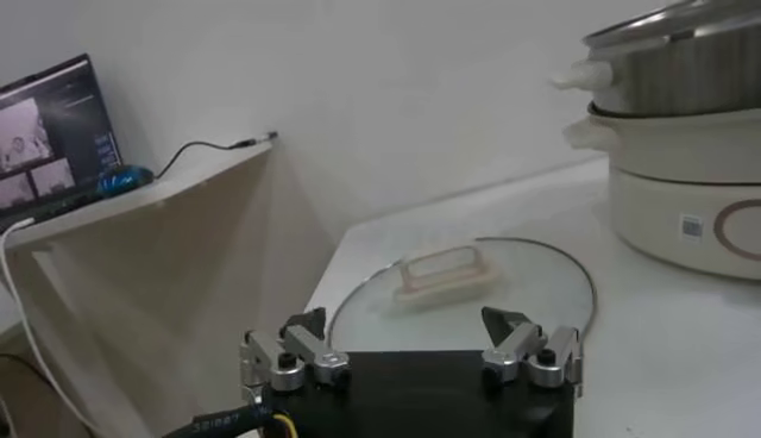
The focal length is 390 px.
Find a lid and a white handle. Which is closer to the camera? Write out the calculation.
Lid: pixel (519, 275), depth: about 43.3 cm
White handle: pixel (587, 76), depth: about 35.4 cm
Depths: 35.4 < 43.3
Answer: white handle
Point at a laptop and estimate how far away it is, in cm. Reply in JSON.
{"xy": [60, 149], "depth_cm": 78.3}
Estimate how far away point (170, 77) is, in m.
0.762
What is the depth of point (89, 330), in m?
1.036
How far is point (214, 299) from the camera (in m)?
0.932
